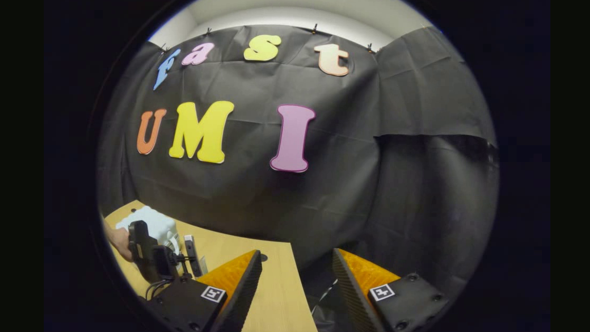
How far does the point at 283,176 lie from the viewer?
75.8 cm

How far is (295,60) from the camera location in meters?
0.77

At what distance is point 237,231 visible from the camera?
0.74 meters

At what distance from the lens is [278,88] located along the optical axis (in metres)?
0.76

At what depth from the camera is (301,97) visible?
2.531 ft

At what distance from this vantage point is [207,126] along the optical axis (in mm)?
714

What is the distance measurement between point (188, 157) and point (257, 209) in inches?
16.86

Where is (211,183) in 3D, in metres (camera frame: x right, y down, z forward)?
(-0.375, 0.078, 0.718)

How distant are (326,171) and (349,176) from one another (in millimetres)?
117

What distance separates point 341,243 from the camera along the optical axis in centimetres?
80.3

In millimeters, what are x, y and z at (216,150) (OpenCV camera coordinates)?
(-351, -89, 724)

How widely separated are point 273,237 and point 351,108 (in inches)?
32.16

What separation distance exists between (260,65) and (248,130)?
1.356 ft

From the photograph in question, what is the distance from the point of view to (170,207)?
0.68 m

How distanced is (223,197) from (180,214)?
268mm

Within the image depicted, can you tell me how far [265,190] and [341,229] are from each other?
0.44 metres

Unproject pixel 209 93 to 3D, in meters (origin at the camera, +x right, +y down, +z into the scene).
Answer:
(-0.411, -0.420, 0.711)

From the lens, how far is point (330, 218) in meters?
0.79
